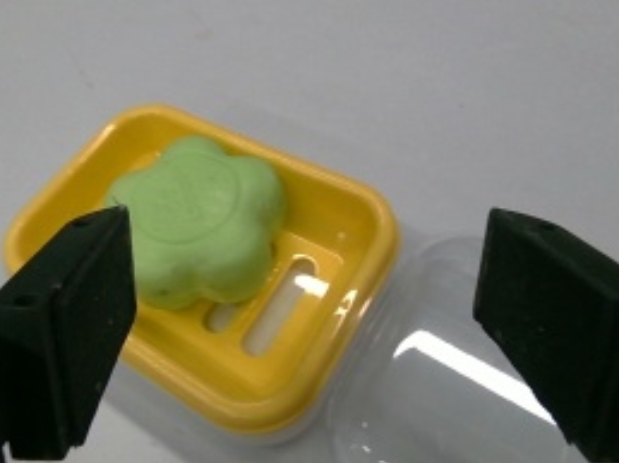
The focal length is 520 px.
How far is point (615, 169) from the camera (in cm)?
21.5
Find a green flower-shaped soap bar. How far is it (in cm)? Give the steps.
Location: (197, 217)
Opposite edges: (177, 140), (232, 306)
Apparent size = sqrt((232 - 177)^2 + (306 - 140)^2) = 175 px
Actual size: about 6.4 cm
Depth = focal length * actual size / apparent size = 520 * 6.4 / 175 = 19.0 cm
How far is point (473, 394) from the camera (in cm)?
17.4
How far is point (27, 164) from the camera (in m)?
0.26
